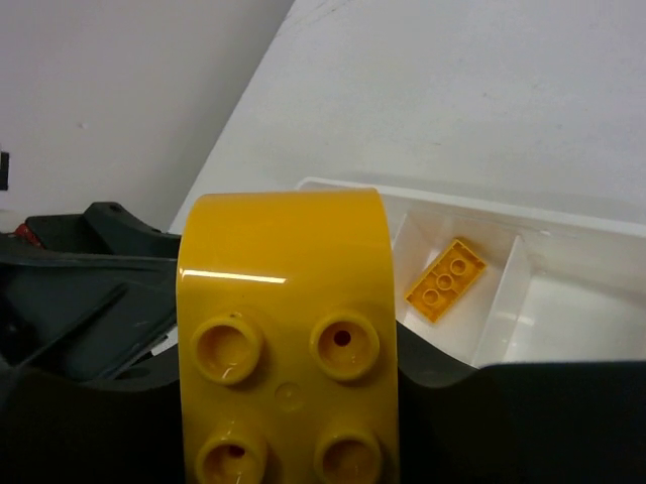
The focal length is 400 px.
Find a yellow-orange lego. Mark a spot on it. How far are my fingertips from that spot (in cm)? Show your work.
Where the fingertips would meet: pixel (310, 296), depth ≈ 14.9 cm
Yellow-orange lego: pixel (286, 305), depth ≈ 7.2 cm
Forward = object depth − fingertip depth = 7.2 − 14.9 = -7.7 cm
Right of the fingertips ≈ -0.2 cm
Down from the fingertips ≈ -0.8 cm
Distance = √(forward² + right² + down²) = √((-7.7)² + (-0.2)² + (-0.8)²) = 7.7 cm
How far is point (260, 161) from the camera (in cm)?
56.9
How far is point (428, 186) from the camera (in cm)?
38.9
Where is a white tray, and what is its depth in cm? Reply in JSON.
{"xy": [559, 294], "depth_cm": 28.7}
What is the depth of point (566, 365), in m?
0.034
